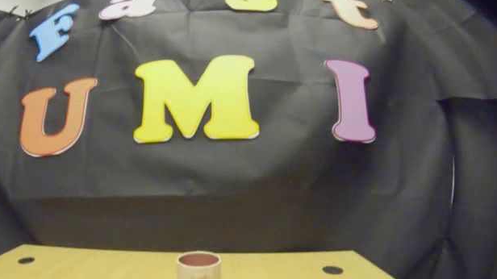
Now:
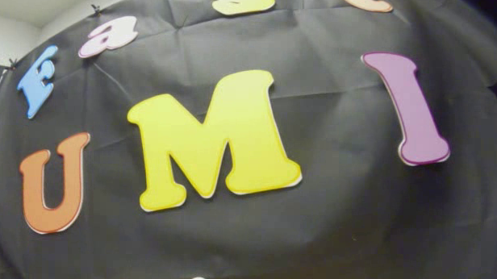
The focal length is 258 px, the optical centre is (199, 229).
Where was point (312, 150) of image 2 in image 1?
[270, 117]
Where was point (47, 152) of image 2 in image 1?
[53, 90]
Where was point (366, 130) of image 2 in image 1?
[312, 110]
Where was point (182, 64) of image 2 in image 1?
[188, 41]
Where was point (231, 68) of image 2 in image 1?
[225, 51]
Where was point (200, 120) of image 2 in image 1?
[193, 83]
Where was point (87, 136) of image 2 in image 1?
[95, 81]
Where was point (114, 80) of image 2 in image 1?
[127, 41]
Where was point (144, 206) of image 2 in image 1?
[136, 138]
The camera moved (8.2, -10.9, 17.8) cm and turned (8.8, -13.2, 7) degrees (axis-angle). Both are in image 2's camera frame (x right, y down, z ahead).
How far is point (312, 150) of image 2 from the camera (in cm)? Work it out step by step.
In image 1: (270, 117)
Lens distortion: too large to triangulate
Estimated depth ≈ 44.5 cm
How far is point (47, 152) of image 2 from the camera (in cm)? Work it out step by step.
In image 1: (53, 90)
Lens distortion: too large to triangulate
Estimated depth ≈ 67.4 cm
